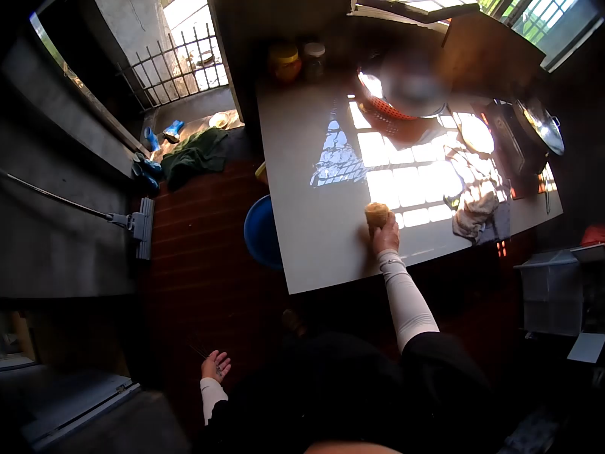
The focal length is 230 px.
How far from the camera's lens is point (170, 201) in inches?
54.31

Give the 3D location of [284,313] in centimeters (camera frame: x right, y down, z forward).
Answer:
(-10.0, 45.1, 115.1)

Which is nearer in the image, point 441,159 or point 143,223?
point 441,159

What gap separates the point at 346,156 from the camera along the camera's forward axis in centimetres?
70.8

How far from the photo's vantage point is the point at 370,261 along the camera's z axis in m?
0.62

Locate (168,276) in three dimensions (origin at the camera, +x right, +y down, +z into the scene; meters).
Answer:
(-0.836, 0.303, 1.251)

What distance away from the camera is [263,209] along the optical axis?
3.140ft

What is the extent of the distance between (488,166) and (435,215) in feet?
1.15

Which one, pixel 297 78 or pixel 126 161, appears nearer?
pixel 297 78

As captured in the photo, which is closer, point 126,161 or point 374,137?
point 374,137

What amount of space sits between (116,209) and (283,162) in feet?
4.32

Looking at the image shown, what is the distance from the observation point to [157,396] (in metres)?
1.04

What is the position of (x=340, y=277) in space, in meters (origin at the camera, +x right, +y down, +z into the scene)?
(0.100, 0.134, 0.597)

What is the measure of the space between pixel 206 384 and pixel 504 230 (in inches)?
44.22

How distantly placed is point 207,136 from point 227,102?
0.86 metres

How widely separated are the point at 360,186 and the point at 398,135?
0.29 m

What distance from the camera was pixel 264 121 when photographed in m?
0.71

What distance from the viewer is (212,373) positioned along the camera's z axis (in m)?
0.49

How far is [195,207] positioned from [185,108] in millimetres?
1402

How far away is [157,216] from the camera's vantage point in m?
1.32

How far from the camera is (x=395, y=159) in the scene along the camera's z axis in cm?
71.7
